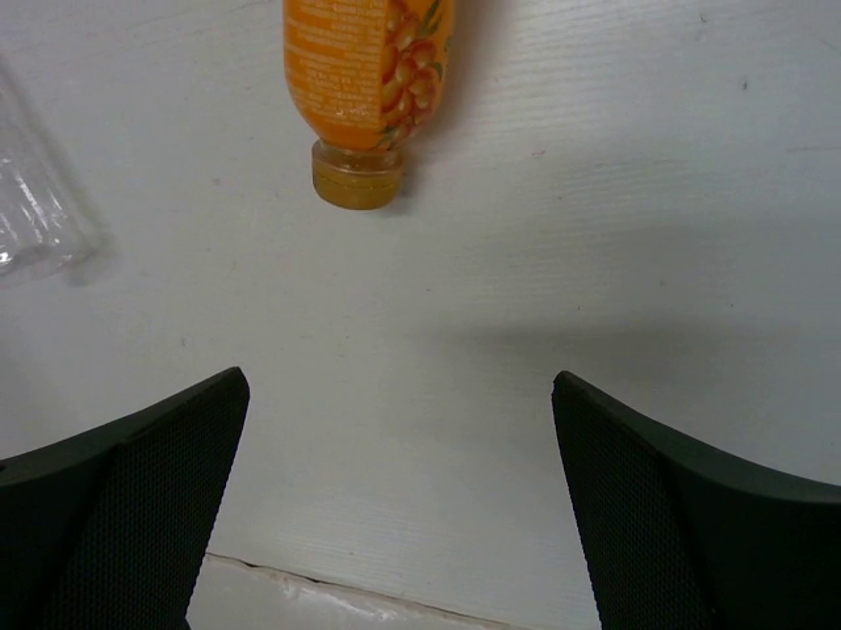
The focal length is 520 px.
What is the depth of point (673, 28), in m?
0.188
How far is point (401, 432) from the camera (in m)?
0.310
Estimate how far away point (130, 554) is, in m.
0.090
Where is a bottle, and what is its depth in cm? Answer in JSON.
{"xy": [365, 59], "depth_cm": 17.4}
